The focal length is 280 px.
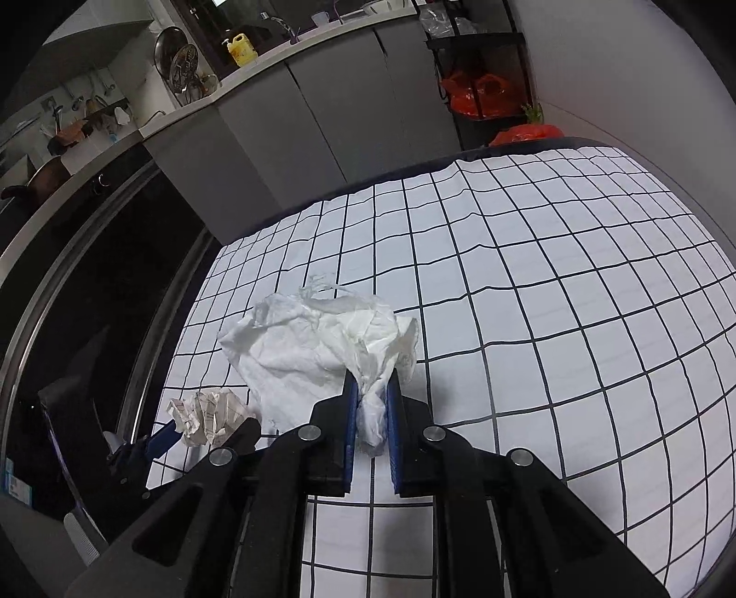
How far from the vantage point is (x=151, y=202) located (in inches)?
21.52

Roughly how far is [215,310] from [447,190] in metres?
0.323

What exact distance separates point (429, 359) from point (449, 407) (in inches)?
1.49

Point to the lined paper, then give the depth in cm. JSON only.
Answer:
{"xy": [209, 416], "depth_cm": 17.7}

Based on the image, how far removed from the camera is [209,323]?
0.320 metres

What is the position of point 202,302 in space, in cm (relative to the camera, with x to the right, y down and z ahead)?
(-24.2, -1.7, 35.8)

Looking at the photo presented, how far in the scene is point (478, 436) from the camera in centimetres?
14.4

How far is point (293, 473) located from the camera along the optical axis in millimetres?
61

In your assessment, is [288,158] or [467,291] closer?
[467,291]

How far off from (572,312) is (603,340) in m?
0.032

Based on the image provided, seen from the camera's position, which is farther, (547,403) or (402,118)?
(402,118)

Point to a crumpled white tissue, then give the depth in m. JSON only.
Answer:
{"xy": [313, 341], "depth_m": 0.132}

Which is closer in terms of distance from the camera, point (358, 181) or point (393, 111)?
point (358, 181)

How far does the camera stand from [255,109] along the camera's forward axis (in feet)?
2.851

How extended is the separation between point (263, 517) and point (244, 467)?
0.079ft

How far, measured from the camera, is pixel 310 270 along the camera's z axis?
299 mm

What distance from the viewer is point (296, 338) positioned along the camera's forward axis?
134mm

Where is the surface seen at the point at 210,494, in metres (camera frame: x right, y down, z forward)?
(-0.038, 0.043, 0.049)

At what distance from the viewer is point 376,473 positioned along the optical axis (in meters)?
0.155
